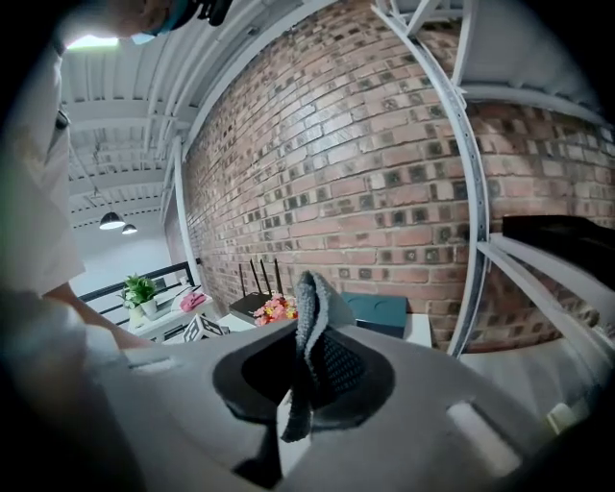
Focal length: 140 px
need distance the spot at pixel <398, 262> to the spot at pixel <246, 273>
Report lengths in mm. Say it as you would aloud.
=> nine hundred two millimetres
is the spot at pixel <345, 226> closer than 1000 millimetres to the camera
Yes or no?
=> yes
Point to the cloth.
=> <314, 294>
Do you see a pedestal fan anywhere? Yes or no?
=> no
